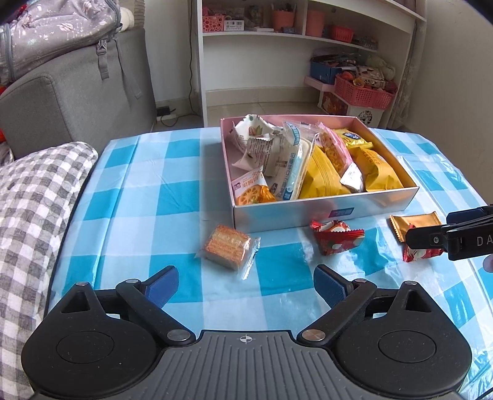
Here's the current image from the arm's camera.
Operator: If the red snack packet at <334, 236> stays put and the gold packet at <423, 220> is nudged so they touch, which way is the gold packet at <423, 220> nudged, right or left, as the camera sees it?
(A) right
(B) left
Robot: B
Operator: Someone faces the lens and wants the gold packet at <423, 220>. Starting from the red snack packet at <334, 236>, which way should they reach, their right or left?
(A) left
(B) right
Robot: A
